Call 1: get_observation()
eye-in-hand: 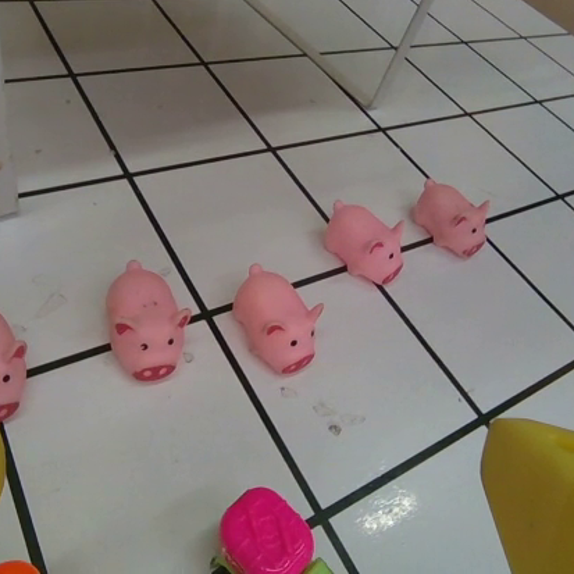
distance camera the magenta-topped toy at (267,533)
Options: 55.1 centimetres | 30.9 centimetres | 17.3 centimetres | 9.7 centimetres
17.3 centimetres
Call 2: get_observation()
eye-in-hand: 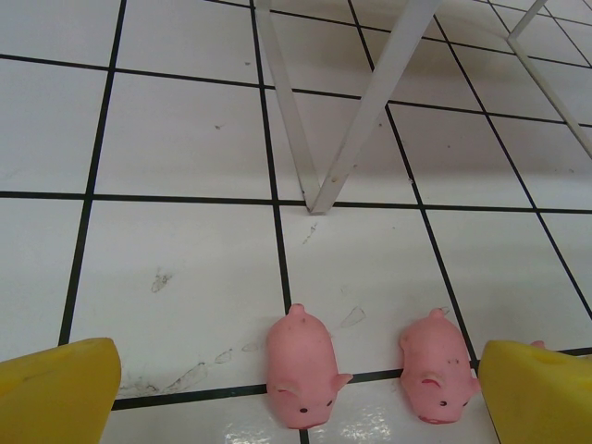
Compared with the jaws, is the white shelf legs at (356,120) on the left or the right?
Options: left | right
right
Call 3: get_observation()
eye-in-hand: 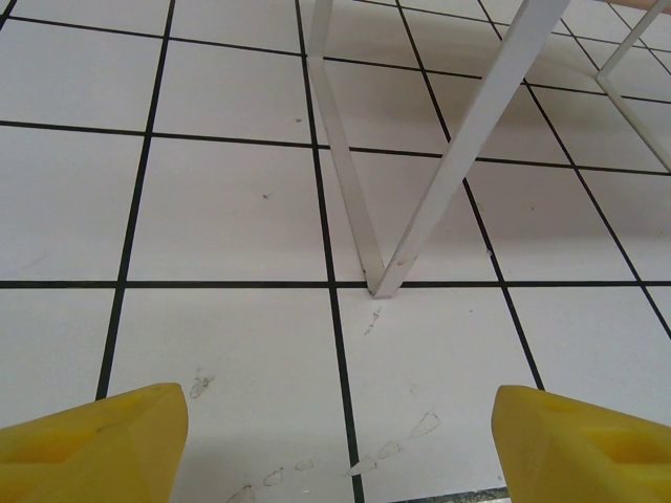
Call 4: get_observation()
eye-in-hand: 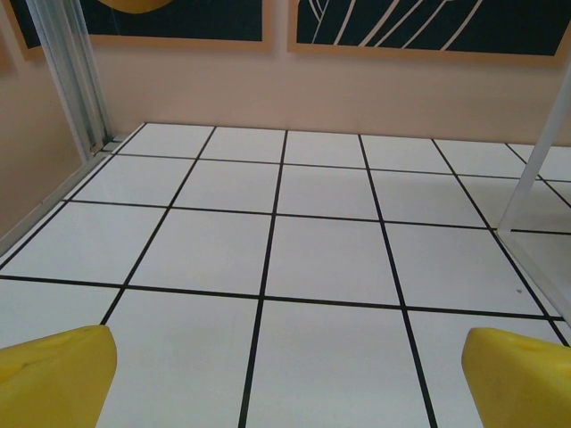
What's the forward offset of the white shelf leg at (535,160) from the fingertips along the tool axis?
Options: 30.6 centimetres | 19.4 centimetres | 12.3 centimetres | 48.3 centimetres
19.4 centimetres
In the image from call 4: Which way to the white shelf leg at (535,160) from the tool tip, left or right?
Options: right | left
right
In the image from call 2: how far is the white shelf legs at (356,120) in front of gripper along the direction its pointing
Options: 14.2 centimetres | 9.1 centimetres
9.1 centimetres
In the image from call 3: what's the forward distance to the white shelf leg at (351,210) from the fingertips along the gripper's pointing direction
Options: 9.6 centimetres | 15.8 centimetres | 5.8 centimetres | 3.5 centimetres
15.8 centimetres
